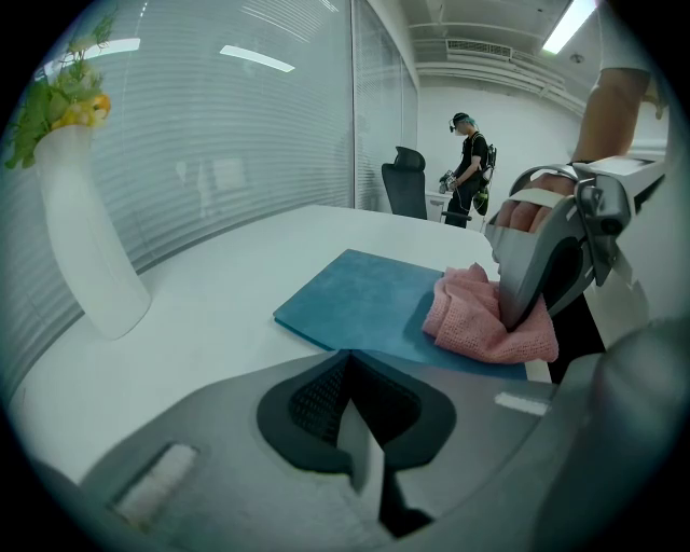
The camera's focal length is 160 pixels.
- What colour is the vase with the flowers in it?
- The vase is white.
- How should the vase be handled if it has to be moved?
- Grip it gently around the body and keep it upright so it doesn't tip over or lose its flowers.
- Can you tell how far the surface at (x=209, y=337) is from the camera? Give it in centimeters.
- around 12.3 cm
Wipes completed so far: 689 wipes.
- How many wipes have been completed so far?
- So far, 689 wipes have been completed.
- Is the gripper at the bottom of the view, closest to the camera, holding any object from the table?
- No, it isn't holding any object from the table.
- Quick one: depth of the cloth @ (x=485, y=322)? Give it in centimeters.
- around 10.5 cm
